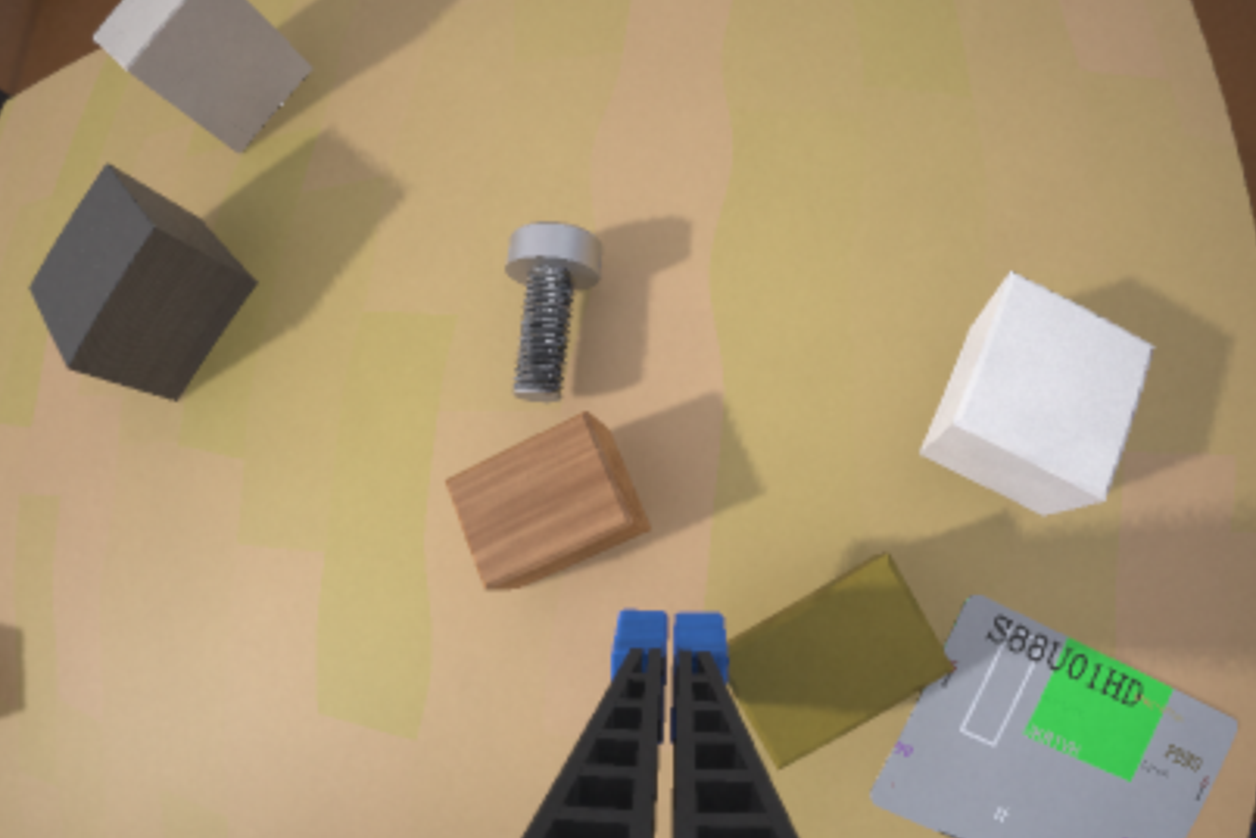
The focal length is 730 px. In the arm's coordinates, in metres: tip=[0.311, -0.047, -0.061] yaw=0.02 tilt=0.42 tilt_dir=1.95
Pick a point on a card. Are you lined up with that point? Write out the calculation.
Card: pixel (1054, 755)
Spot straight below the gripper: (691, 640)
Error right in the picture ≈ 0.087 m
Error up in the picture ≈ -0.027 m
Picture right, in the arm's axes = (cos(yaw), sin(yaw)) = (cos(0.02), sin(0.02)) = (1.000, 0.020)
Picture up, in the arm's axes = (-sin(yaw), cos(yaw)) = (-0.020, 1.000)
Move = error right * picture right + error up * picture up = 0.087 * (1.000, 0.020) + (-0.027) * (-0.020, 1.000) = (0.088, -0.025) m
Goal = tip + move = (0.311, -0.047) + (0.088, -0.025) = (0.399, -0.072) m
Distance to move = sqrt(0.088^2 + (-0.025)^2) = 0.091 m
Lined up (within 0.02 m)? 0.091 >= 0.02, so no
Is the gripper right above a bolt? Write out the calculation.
Bolt: pixel (550, 300)
Spot straight below the gripper: (691, 640)
Error right in the picture ≈ -0.033 m
Error up in the picture ≈ 0.076 m
Picture right, in the arm's axes = (cos(yaw), sin(yaw)) = (cos(0.02), sin(0.02)) = (1.000, 0.020)
Picture up, in the arm's axes = (-sin(yaw), cos(yaw)) = (-0.020, 1.000)
Move = error right * picture right + error up * picture up = -0.033 * (1.000, 0.020) + 0.076 * (-0.020, 1.000) = (-0.035, 0.075) m
Goal = tip + move = (0.311, -0.047) + (-0.035, 0.075) = (0.276, 0.028) m
Distance to move = sqrt((-0.035)^2 + 0.075^2) = 0.083 m
Lined up (within 0.02 m)? 0.083 >= 0.02, so no
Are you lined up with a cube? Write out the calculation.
Cube: pixel (138, 288)
Spot straight below the gripper: (691, 640)
Error right in the picture ≈ -0.149 m
Error up in the picture ≈ 0.084 m
Picture right, in the arm's axes = (cos(yaw), sin(yaw)) = (cos(0.02), sin(0.02)) = (1.000, 0.020)
Picture up, in the arm's axes = (-sin(yaw), cos(yaw)) = (-0.020, 1.000)
Move = error right * picture right + error up * picture up = -0.149 * (1.000, 0.020) + 0.084 * (-0.020, 1.000) = (-0.151, 0.081) m
Goal = tip + move = (0.311, -0.047) + (-0.151, 0.081) = (0.160, 0.034) m
Distance to move = sqrt((-0.151)^2 + 0.081^2) = 0.171 m
Lined up (within 0.02 m)? 0.171 >= 0.02, so no
